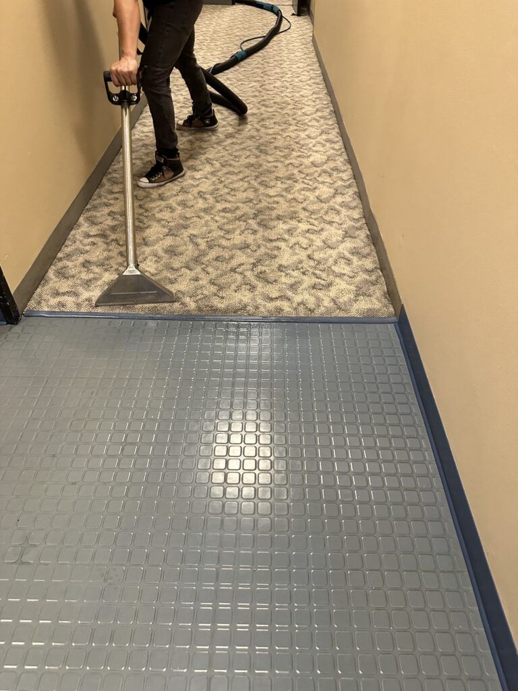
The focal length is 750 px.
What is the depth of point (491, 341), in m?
2.20
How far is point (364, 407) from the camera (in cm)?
262.7
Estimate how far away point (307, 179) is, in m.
3.80
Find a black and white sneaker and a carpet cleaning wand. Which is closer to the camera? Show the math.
Black and white sneaker: at (162, 171), depth ≈ 370.4 cm
Carpet cleaning wand: at (131, 277), depth ≈ 299.5 cm
Compare the depths: 299.5 < 370.4
Closer: carpet cleaning wand
